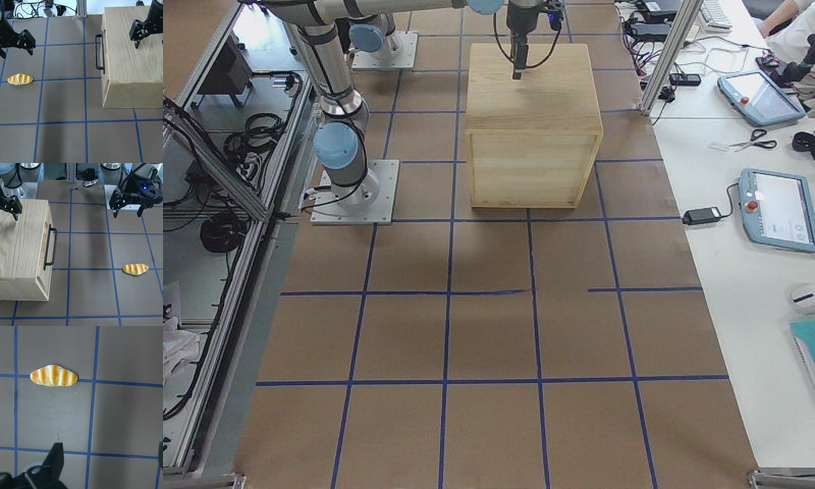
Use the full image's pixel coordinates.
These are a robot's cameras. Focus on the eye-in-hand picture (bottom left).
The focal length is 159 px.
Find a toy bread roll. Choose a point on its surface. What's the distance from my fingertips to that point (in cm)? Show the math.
Where the fingertips would meet: pixel (111, 445), depth ≈ 15.9 cm
Toy bread roll: pixel (54, 376), depth ≈ 40.6 cm
Ahead = object depth − fingertip depth = 40.6 − 15.9 = 24.7 cm
Right of the fingertips ≈ -12.7 cm
Down from the fingertips ≈ -11.6 cm
Distance = √(ahead² + right² + down²) = √(24.7² + (-12.7)² + (-11.6)²) = 30.1 cm
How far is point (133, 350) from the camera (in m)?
0.430
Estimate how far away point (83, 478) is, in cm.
48.7
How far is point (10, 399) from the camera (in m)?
0.447
